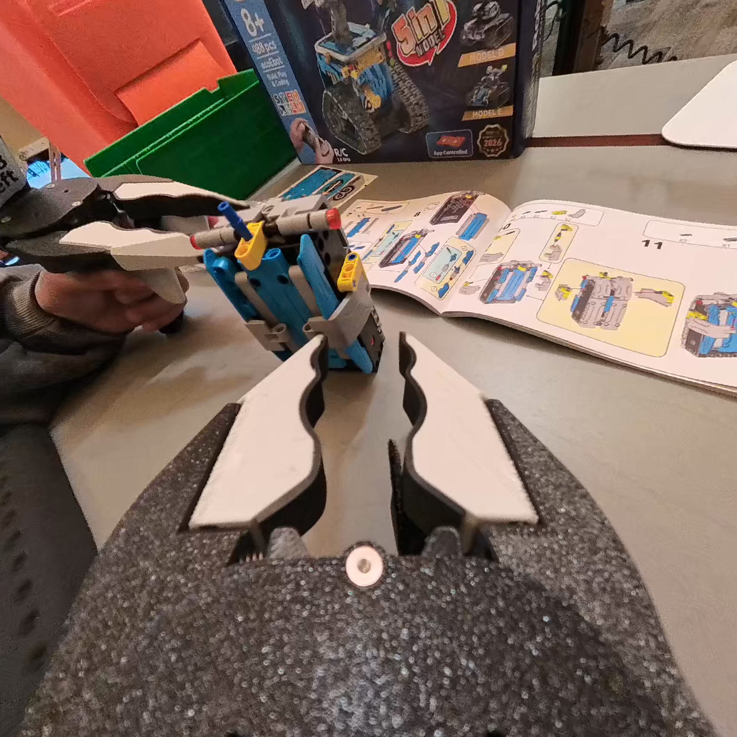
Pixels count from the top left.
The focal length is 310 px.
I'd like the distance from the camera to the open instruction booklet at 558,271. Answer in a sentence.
I'd say 8 in.

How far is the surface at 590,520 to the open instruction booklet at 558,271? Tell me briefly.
Straight line: 8 in.

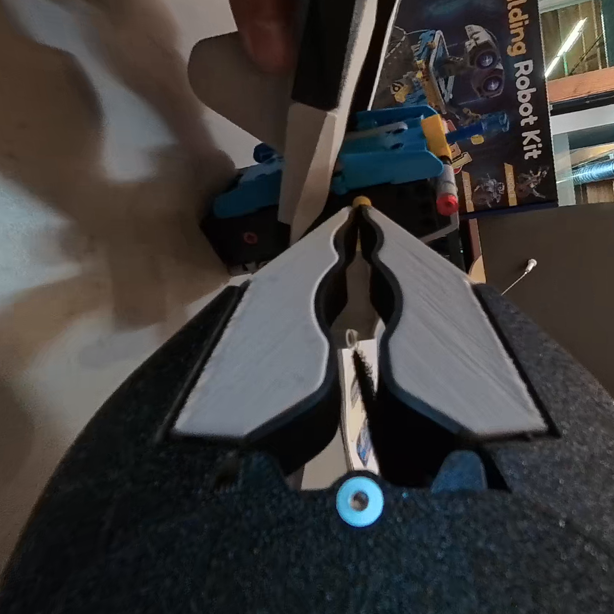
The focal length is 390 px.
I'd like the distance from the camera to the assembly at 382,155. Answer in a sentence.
I'd say 6 in.

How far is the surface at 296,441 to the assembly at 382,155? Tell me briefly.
Straight line: 4 in.

